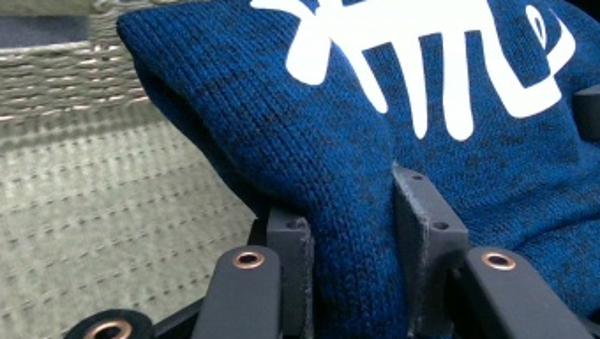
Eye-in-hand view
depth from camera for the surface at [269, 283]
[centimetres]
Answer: 6.3 centimetres
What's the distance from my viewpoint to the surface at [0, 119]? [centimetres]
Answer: 32.5 centimetres
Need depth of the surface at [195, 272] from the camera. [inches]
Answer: 11.2 inches
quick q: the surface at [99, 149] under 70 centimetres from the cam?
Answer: Yes
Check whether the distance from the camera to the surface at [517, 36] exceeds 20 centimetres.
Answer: No
